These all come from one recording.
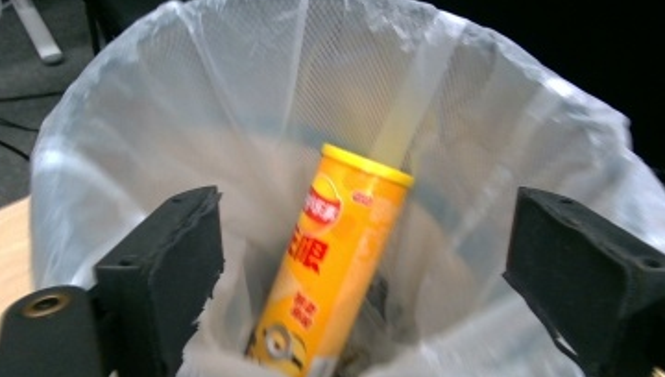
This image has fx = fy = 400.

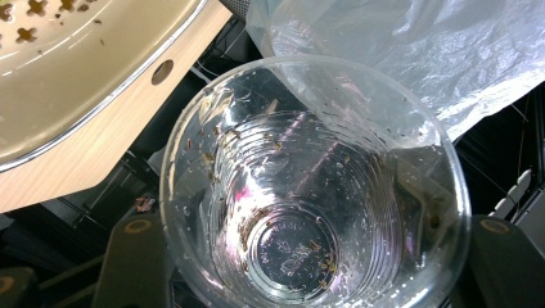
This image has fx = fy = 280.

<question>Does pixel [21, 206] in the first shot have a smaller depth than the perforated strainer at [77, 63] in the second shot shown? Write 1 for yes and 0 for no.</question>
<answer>0</answer>
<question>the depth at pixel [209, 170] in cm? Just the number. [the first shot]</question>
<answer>24.9</answer>
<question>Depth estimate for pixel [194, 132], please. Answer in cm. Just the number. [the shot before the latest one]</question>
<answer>23.1</answer>
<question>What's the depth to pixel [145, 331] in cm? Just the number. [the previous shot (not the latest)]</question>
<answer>6.6</answer>
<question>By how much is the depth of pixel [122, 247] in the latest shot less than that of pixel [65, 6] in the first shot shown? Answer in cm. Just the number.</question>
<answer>172.1</answer>
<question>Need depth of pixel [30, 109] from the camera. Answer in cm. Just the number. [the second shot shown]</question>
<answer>23.9</answer>
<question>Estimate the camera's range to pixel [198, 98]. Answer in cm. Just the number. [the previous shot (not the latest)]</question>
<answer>22.5</answer>
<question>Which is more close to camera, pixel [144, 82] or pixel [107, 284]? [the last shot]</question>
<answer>pixel [107, 284]</answer>
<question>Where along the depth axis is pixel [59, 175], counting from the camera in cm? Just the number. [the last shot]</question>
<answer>33.4</answer>
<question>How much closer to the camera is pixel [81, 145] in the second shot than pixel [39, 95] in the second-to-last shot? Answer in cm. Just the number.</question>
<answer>110.4</answer>
